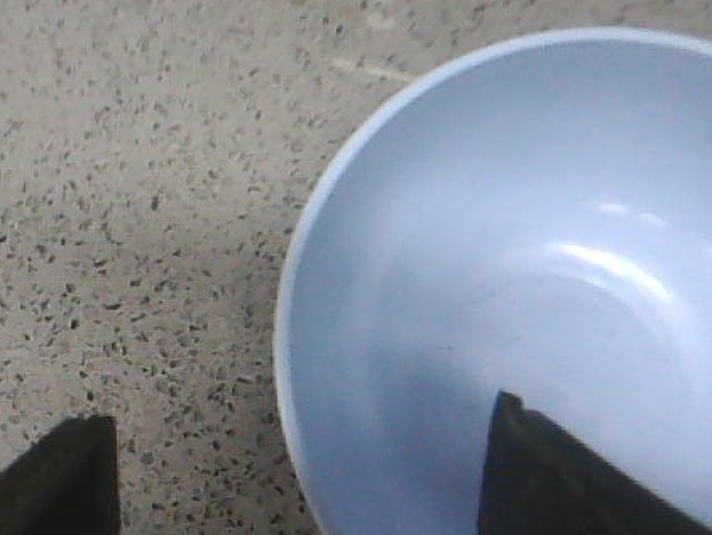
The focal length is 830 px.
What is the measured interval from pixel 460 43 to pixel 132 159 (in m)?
0.097

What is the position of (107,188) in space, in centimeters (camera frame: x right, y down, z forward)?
(-6.7, -2.1, 22.0)

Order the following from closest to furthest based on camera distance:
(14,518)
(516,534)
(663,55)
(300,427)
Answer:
(14,518), (516,534), (300,427), (663,55)

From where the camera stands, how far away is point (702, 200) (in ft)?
0.667

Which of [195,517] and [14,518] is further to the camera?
[195,517]

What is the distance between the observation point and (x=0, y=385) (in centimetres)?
20.4

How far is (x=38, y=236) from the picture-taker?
21.5 cm

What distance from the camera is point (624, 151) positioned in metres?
0.201

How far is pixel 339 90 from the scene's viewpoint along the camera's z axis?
0.231m

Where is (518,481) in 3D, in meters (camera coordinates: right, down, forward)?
(0.020, 0.027, 0.105)

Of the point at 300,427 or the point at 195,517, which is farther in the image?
the point at 195,517

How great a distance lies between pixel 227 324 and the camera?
0.212 meters

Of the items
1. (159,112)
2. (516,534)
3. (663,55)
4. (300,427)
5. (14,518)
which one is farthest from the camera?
(159,112)

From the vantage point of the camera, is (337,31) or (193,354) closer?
(193,354)

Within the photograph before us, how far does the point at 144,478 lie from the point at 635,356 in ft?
0.407

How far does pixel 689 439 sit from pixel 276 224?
11.4 centimetres

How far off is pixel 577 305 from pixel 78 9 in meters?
0.160

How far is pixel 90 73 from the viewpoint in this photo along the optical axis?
22.9 centimetres

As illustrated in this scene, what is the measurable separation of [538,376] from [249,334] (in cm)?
7.3

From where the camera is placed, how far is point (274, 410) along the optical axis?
207mm

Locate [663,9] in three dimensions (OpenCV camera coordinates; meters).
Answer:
(0.086, -0.072, 0.242)

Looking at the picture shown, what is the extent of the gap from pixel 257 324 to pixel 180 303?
21 millimetres

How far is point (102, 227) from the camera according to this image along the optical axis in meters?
0.217
